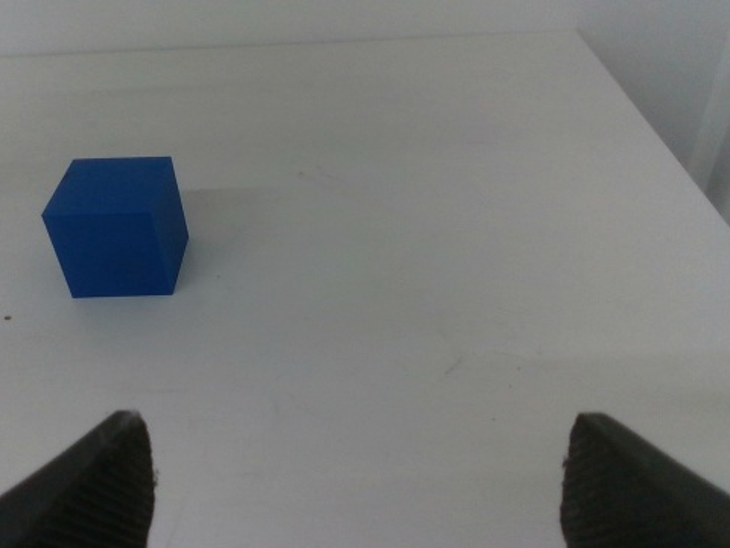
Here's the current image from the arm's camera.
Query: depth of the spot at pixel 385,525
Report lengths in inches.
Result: 9.8in
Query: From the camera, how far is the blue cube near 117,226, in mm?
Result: 314mm
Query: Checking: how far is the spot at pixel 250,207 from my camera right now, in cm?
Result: 40.4cm
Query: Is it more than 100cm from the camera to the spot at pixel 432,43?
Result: No
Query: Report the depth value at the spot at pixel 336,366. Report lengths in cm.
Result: 30.8cm
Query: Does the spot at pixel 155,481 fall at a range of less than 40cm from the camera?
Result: Yes
